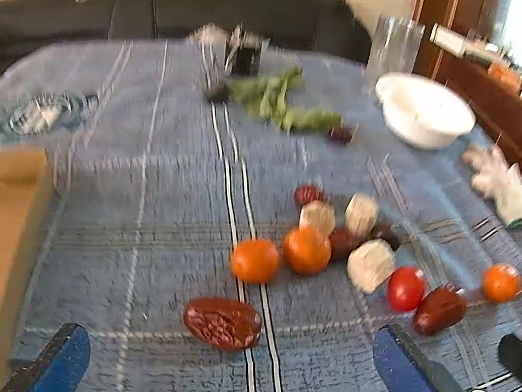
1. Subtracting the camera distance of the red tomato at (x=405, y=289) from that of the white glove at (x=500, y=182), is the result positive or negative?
Positive
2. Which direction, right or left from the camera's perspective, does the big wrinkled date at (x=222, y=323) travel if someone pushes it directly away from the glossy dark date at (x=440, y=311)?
Left
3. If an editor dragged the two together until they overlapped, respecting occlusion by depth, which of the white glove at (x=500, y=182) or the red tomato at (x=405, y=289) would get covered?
The white glove
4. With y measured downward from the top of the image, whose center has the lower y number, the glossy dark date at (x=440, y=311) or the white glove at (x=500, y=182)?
The white glove
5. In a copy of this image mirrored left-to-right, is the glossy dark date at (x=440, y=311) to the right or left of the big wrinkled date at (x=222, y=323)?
Left
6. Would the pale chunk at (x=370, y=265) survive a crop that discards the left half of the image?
Yes
